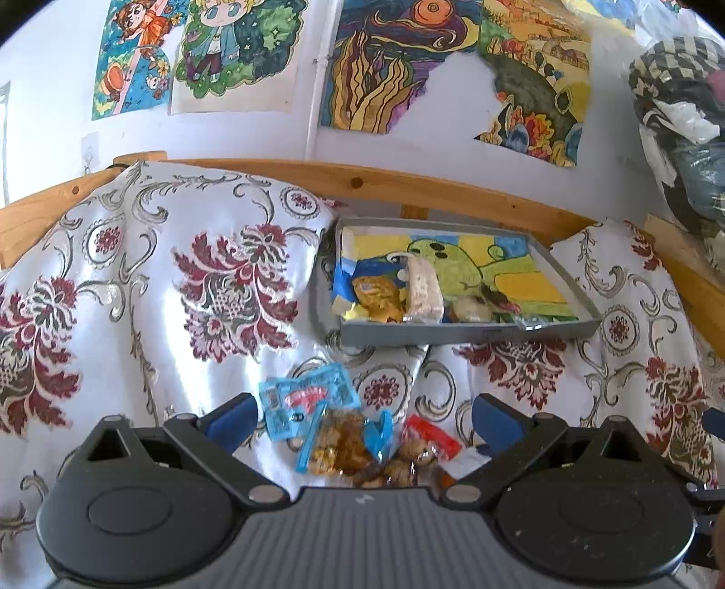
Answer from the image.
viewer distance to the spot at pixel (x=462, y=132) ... 544mm
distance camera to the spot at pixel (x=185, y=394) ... 240mm
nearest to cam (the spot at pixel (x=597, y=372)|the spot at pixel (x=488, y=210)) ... the spot at pixel (x=597, y=372)
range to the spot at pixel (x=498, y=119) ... 527mm
